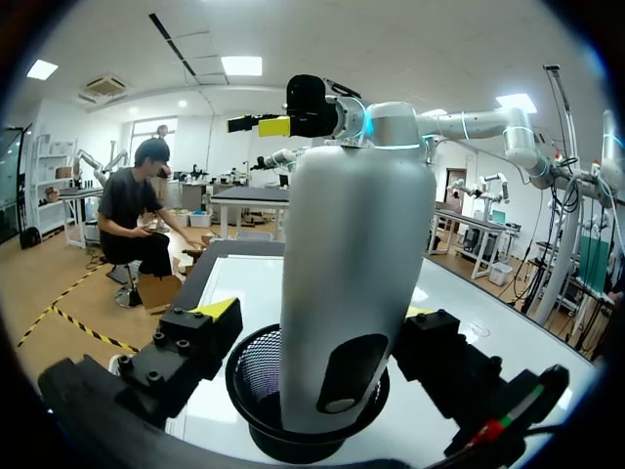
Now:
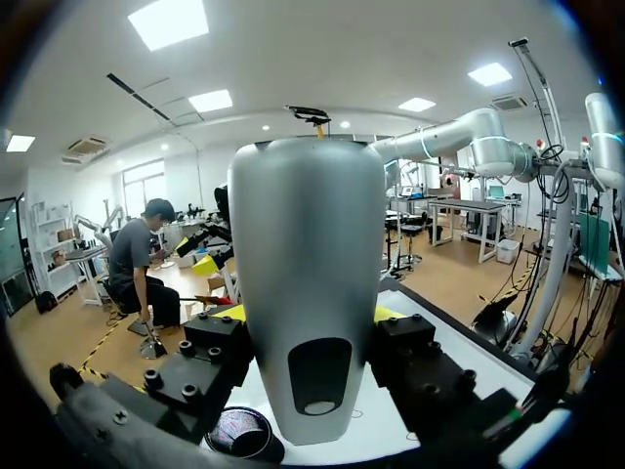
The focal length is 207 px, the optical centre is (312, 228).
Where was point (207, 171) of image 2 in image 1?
[219, 137]
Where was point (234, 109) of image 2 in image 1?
[263, 80]
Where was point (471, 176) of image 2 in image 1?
[478, 194]
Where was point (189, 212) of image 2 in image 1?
[193, 173]
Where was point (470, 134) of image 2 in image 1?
[504, 123]
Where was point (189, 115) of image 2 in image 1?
[216, 76]
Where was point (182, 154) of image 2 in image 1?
[197, 115]
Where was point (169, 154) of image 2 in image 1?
[185, 113]
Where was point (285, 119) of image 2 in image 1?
hidden
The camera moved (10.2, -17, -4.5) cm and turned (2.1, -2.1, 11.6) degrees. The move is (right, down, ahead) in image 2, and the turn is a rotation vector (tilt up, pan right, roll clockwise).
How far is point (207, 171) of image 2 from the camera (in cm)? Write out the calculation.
Match in image 1: (219, 137)
Lens distortion: too large to triangulate
Depth by eye: about 451.5 cm
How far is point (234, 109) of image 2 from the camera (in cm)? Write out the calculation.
Match in image 1: (263, 80)
Lens distortion: too large to triangulate
Depth by eye: about 294.3 cm
